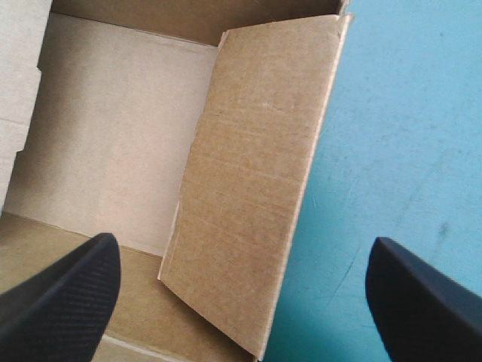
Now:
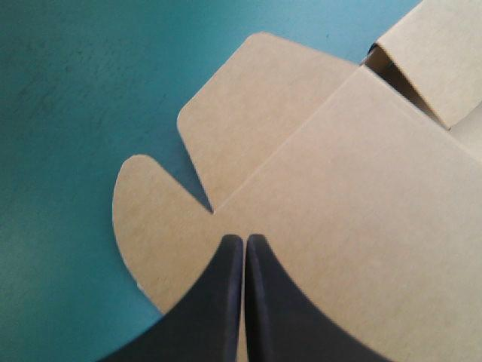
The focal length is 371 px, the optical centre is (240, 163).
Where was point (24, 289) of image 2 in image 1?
out of view
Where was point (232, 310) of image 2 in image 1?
on the gripper
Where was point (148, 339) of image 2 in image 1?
on the gripper
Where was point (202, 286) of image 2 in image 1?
on the gripper
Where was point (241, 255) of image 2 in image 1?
on the gripper
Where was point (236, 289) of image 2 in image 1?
on the gripper
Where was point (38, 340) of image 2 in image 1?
out of view
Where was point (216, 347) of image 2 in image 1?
on the gripper
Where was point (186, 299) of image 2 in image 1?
on the gripper
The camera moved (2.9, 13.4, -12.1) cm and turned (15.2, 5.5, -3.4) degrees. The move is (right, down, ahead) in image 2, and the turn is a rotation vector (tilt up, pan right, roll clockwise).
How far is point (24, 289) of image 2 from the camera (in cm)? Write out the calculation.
In image 1: out of view, so can't triangulate
Estimated depth ≈ 35.5 cm
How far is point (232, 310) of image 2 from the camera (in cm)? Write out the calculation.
In image 1: it moves with the camera, so can't triangulate
Estimated depth ≈ 7.7 cm
